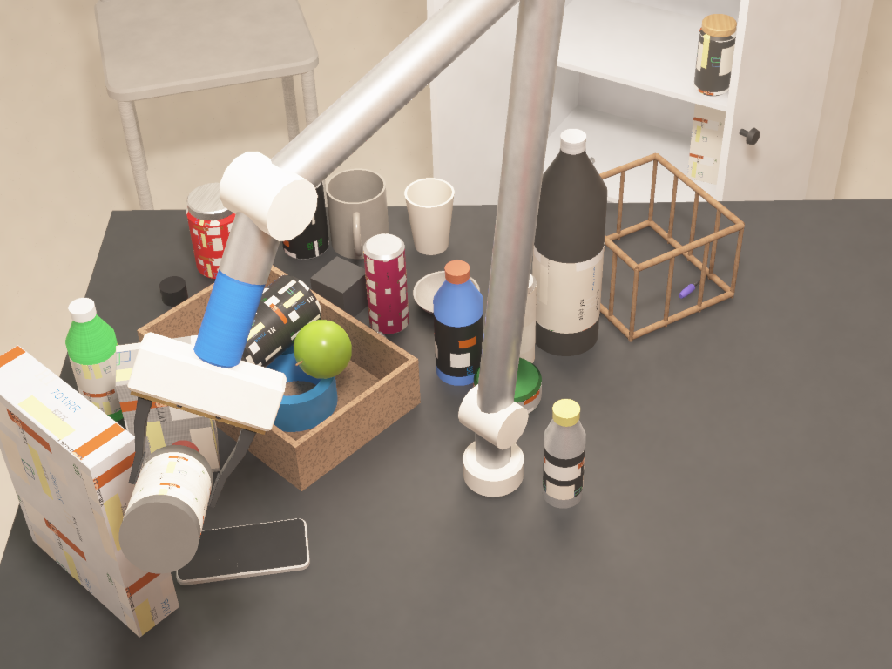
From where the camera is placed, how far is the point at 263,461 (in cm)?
164.4

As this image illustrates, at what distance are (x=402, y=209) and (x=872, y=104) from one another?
190.3 cm

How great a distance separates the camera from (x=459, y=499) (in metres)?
1.593

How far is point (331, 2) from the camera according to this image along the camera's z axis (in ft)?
12.952

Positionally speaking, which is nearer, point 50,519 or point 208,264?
point 50,519

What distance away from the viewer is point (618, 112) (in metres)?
2.946

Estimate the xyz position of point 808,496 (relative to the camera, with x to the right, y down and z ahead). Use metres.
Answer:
(0.421, 0.188, 1.583)

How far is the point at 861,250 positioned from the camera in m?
1.916

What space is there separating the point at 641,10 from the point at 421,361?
1257 mm

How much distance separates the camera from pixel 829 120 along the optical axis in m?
2.501

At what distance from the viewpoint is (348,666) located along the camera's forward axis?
4.681ft

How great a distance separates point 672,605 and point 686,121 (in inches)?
63.01

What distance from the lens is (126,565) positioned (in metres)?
1.388

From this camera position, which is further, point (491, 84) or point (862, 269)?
point (491, 84)

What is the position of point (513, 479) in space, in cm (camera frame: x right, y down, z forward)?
(7.8, 16.8, 158.2)

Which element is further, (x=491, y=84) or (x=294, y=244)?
(x=491, y=84)

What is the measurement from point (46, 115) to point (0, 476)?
49.99 inches
